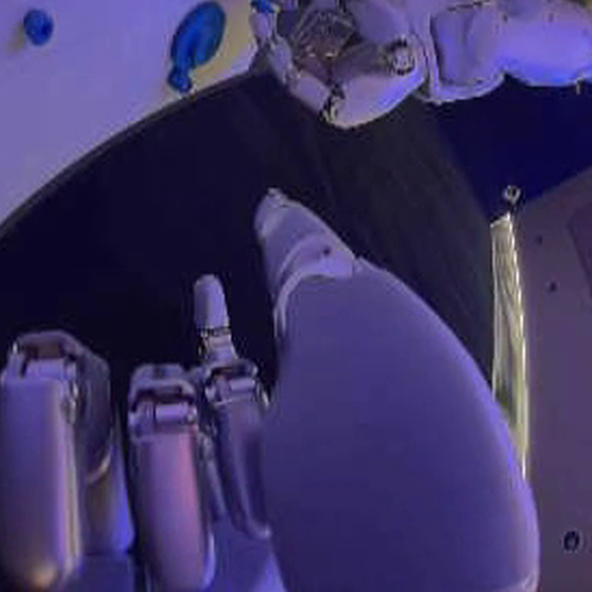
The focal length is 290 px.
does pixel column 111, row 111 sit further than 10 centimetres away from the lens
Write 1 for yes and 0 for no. 1
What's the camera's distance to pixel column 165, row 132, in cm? Somewhere near 30 centimetres.
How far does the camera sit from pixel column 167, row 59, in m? Maybe 0.23 metres.
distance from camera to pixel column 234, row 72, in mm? The camera is 358 millimetres from pixel column 234, row 72.
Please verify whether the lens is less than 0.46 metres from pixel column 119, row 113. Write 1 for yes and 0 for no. 1
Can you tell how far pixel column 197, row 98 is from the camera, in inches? Maybe 13 inches.
